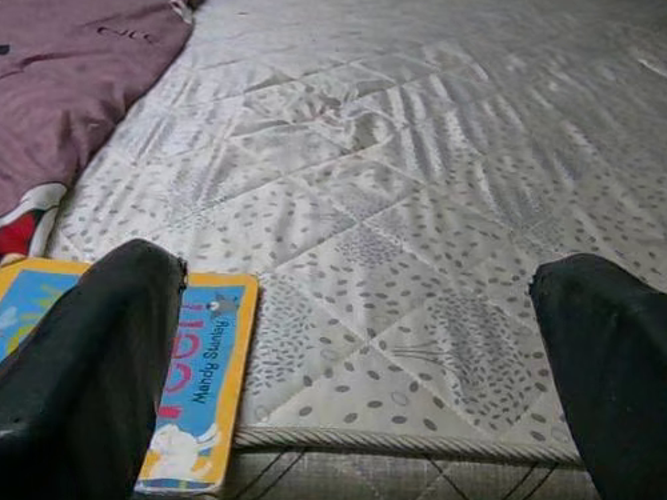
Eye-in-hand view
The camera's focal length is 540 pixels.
Query: Would the surface at (x=659, y=40) be farther from the viewpoint than the surface at (x=551, y=112)? Answer in JSON.
Result: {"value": true}
Query: Determine the distance from the surface at (x=414, y=212) to the surface at (x=66, y=268). [centimetres] Round it. Answer in JSON.
Result: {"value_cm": 30}
Query: For my depth test, please say which of the surface at (x=414, y=212) and the surface at (x=387, y=3) is the farther object. Answer in JSON.
Result: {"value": "surface at (x=387, y=3)"}
